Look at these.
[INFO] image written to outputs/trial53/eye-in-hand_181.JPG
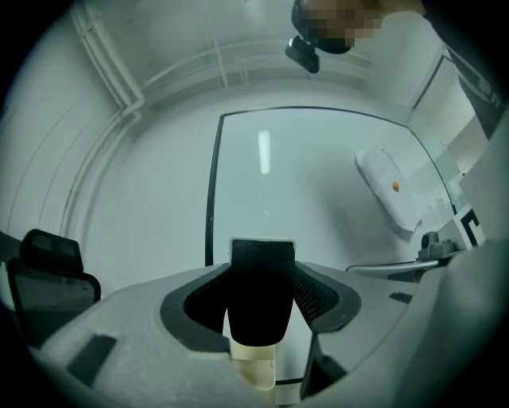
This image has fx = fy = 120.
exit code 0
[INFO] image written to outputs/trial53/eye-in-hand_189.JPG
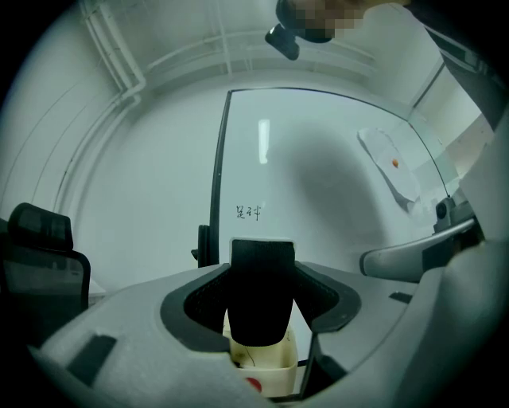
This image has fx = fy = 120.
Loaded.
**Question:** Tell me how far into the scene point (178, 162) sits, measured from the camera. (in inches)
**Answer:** 11.0 in

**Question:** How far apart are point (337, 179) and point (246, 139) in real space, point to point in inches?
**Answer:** 9.7 in

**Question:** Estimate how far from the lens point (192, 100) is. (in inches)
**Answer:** 15.9 in

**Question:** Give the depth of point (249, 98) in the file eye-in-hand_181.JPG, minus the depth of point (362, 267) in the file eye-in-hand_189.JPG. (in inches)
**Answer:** 12.0 in

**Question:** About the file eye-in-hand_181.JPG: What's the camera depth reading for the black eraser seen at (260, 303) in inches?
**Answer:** 3.2 in

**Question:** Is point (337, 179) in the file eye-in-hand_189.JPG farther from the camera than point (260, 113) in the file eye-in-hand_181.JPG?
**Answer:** No

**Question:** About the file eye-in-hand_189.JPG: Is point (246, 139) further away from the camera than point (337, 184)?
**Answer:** Yes

